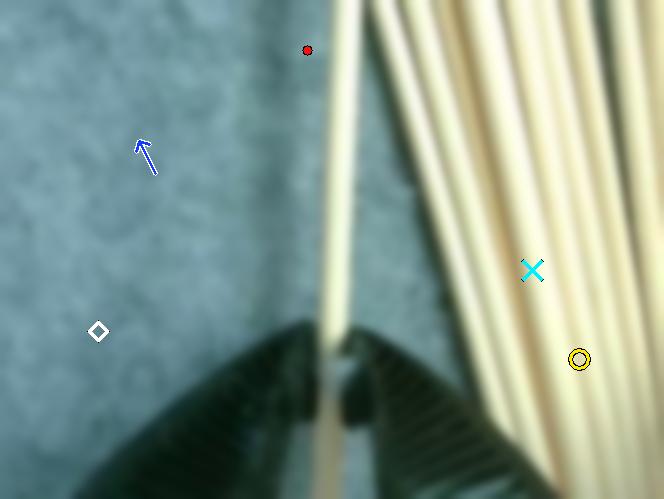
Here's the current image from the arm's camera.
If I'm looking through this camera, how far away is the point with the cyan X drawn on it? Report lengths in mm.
133 mm
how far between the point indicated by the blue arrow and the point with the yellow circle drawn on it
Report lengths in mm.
106 mm
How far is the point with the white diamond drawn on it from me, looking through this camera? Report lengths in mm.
133 mm
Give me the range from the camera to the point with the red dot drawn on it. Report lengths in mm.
130 mm
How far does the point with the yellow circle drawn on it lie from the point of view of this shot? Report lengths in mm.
137 mm
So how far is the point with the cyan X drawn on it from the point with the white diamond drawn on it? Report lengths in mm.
93 mm
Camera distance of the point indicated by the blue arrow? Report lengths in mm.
129 mm
